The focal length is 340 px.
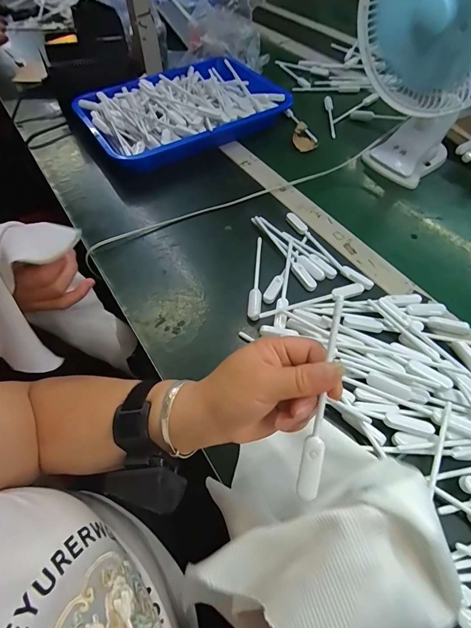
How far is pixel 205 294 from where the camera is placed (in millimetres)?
437

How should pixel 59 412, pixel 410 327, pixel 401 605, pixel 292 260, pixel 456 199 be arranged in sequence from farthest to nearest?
pixel 456 199
pixel 292 260
pixel 410 327
pixel 59 412
pixel 401 605

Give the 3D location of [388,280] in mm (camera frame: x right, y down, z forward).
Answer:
(201, -43, 450)

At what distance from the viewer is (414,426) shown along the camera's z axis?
32.7 centimetres

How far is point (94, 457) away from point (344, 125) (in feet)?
2.39

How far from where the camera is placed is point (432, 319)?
40.1 cm

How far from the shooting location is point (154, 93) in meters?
0.63

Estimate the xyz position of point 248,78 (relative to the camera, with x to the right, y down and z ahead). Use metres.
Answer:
(0.024, -0.461, 0.676)

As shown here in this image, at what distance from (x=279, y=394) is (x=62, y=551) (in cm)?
18.0

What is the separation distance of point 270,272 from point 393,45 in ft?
1.22

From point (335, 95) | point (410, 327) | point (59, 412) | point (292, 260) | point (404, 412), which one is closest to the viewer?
point (59, 412)

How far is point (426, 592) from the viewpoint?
0.674 ft

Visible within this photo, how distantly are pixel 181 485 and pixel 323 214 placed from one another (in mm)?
432

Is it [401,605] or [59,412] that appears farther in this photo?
[59,412]

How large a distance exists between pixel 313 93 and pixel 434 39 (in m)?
0.37

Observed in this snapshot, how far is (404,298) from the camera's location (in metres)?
0.42

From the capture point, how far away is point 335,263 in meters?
0.46

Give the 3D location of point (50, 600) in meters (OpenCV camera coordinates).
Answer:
(-0.114, 0.175, 0.198)

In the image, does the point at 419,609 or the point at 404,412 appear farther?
the point at 404,412

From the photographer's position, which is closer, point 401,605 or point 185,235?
point 401,605

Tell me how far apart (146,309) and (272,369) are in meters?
0.23

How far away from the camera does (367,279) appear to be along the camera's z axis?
0.44m

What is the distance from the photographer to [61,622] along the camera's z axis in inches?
7.72
